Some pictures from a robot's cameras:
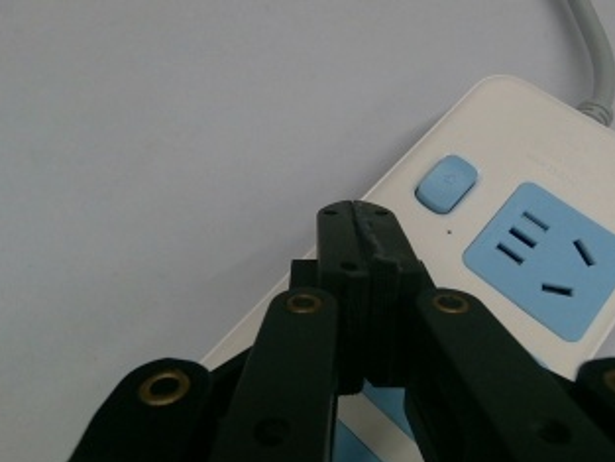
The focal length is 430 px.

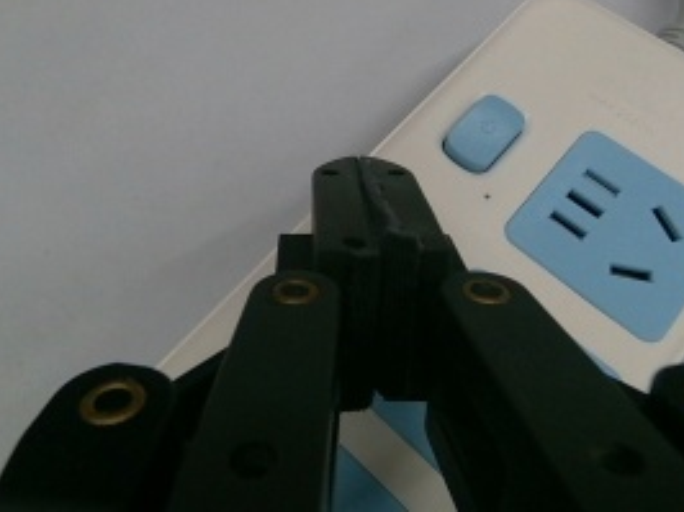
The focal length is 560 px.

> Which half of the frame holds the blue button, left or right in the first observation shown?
Right
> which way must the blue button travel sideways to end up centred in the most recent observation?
Left
